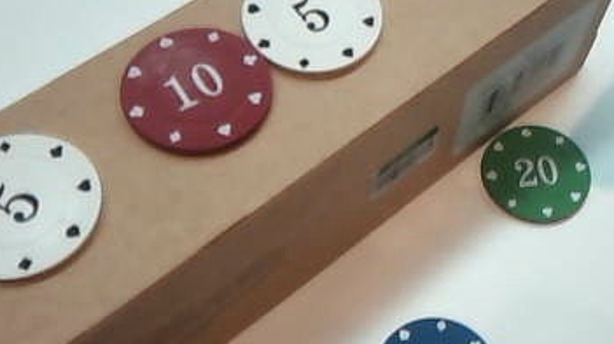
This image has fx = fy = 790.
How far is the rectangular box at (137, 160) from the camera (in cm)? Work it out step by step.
Physical span ≈ 8.9 cm
Edge pixels: (69, 72), (260, 318)
Span in the image = √((260 - 69)² + (318 - 72)²) = 311 px
Depth = focal length · physical span / span in the image = 790 · 8.9 / 311 = 22.6 cm
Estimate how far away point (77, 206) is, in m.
0.19
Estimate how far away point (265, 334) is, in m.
0.25
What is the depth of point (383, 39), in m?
0.22
